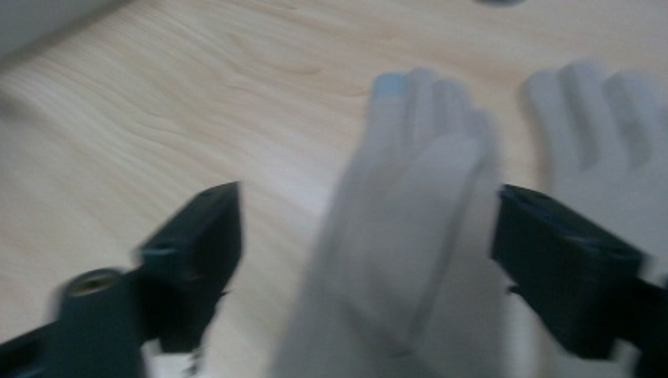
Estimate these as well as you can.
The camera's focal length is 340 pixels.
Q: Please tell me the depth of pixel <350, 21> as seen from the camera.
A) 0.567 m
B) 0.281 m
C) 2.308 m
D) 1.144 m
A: B) 0.281 m
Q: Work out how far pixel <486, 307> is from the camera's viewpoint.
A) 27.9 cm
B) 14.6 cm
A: B) 14.6 cm
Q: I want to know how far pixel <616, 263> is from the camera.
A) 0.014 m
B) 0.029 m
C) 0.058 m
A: C) 0.058 m
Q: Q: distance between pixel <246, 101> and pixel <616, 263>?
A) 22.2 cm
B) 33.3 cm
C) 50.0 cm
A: A) 22.2 cm
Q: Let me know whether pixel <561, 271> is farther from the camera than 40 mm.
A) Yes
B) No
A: A) Yes
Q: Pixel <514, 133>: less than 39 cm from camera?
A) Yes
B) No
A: A) Yes
